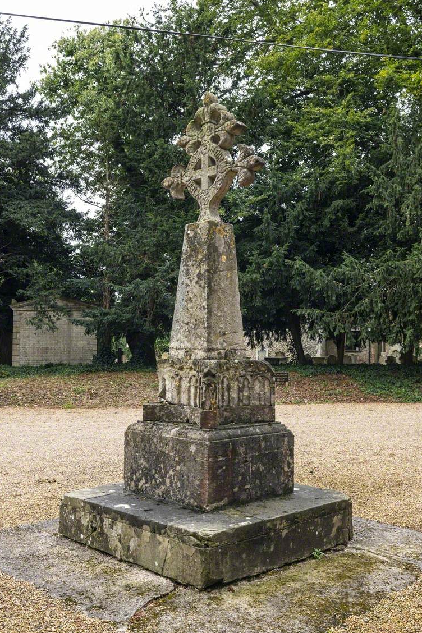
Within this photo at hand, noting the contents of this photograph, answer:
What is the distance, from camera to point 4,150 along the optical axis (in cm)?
2282

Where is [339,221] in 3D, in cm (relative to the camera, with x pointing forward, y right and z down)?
(2006, 448, -333)

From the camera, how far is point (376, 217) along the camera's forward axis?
19659mm

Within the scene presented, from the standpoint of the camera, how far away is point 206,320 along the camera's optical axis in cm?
436

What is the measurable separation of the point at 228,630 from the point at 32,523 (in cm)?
243

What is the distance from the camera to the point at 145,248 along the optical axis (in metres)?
20.4

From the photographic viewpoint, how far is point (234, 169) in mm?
4629

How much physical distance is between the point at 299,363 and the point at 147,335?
584 cm

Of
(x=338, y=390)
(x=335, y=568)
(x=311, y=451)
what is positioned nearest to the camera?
(x=335, y=568)

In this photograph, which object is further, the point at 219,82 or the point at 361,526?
the point at 219,82

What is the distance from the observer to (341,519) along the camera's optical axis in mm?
4153

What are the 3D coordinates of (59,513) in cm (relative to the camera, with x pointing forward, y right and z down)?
(452, -119, 155)

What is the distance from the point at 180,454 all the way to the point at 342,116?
17.0 m

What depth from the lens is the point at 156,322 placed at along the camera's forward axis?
21.1 meters

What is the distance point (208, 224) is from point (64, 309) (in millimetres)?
18570

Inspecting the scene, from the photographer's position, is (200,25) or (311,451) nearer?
(311,451)

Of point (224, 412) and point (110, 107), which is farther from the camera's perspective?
point (110, 107)

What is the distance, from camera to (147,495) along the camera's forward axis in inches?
168

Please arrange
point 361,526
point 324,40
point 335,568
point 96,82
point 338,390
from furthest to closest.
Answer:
point 96,82 > point 324,40 > point 338,390 > point 361,526 > point 335,568

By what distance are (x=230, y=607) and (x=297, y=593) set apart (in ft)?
1.40

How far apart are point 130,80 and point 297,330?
11.3 meters

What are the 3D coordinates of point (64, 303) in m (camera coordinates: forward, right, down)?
(25.05, -6.41, -0.58)

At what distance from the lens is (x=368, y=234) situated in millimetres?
19539
